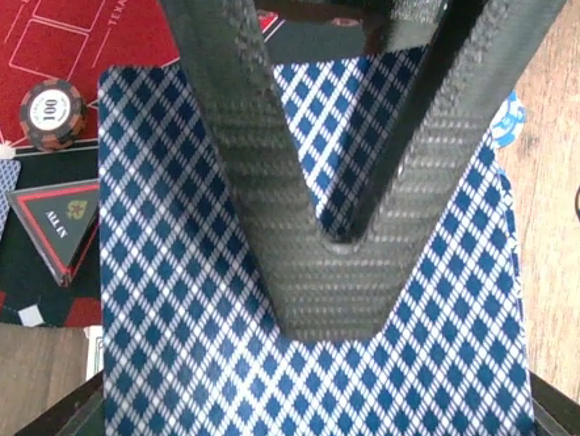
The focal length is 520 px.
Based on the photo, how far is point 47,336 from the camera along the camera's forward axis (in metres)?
0.306

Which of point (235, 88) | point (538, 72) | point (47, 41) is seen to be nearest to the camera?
point (235, 88)

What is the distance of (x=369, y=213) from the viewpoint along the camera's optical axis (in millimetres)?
69

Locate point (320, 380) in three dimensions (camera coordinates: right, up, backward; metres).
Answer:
(0.004, -0.023, -0.073)

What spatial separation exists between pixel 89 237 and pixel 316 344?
10.44 inches

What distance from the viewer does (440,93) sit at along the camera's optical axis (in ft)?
0.205

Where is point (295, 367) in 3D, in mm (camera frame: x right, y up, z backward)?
(1, -21, -74)

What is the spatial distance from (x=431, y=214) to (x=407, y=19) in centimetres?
5.7

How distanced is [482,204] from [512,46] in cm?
2.3

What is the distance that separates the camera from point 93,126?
0.324 meters

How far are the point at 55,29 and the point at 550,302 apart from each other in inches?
13.69

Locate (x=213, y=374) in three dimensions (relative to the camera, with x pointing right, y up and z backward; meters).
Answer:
(-0.011, -0.022, -0.074)

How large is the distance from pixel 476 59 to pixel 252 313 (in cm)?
4.6

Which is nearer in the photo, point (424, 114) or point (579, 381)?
point (424, 114)

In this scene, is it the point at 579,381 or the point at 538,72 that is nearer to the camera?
the point at 579,381

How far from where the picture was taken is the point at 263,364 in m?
0.074

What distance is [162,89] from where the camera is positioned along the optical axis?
0.079 m

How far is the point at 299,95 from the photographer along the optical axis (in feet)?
0.253

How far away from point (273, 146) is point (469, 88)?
0.083 ft

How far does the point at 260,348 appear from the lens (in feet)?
0.244

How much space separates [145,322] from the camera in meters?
0.075

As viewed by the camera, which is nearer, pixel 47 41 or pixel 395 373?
pixel 395 373

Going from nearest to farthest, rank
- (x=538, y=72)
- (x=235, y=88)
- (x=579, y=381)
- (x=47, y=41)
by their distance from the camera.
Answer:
(x=235, y=88), (x=579, y=381), (x=538, y=72), (x=47, y=41)
